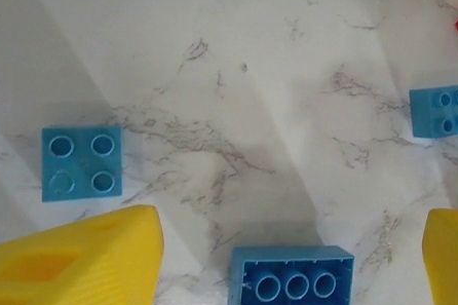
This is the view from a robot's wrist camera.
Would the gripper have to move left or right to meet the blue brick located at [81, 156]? left
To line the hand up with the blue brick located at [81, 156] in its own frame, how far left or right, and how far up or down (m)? left: 0.092m and down: 0.033m
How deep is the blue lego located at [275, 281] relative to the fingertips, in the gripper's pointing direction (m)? 0.065m
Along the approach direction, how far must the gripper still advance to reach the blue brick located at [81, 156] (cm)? 6.9cm
